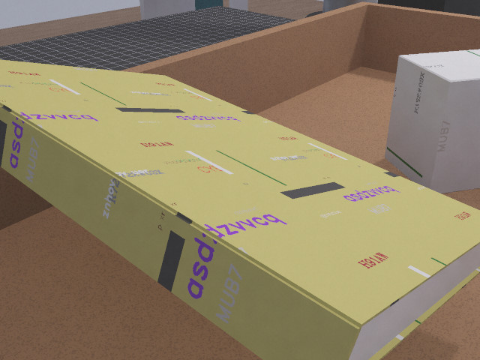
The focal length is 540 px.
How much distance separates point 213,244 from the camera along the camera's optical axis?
14.9cm

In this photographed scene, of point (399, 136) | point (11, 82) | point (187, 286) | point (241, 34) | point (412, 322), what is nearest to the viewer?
point (187, 286)

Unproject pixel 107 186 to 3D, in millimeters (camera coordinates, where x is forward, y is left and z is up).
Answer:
(174, 43, -2)

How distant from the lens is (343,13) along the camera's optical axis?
58.0 centimetres

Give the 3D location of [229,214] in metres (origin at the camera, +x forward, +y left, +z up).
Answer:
(0.167, 0.003, -0.011)

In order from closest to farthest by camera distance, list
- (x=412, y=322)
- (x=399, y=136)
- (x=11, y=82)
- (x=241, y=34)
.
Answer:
(x=412, y=322), (x=11, y=82), (x=399, y=136), (x=241, y=34)

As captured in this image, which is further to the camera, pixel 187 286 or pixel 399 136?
pixel 399 136

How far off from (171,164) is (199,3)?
1.97m

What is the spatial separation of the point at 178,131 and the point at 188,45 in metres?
0.54

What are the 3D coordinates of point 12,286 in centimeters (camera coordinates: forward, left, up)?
(28.7, 12.1, -5.6)

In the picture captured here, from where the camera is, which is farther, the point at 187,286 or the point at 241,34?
the point at 241,34

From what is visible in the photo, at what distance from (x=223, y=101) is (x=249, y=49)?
0.482 feet

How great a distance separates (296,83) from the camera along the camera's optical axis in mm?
550

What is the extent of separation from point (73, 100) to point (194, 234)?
122 millimetres

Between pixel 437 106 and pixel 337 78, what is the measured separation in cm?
26.8

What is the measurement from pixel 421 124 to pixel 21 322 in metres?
0.28

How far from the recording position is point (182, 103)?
0.30m

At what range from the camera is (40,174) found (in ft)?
0.64

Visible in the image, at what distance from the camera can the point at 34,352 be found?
0.25 meters

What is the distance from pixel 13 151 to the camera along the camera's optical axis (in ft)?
0.68

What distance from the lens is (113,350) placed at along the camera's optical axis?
24.7cm

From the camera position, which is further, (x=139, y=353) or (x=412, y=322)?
(x=139, y=353)

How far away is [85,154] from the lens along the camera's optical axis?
0.594 feet
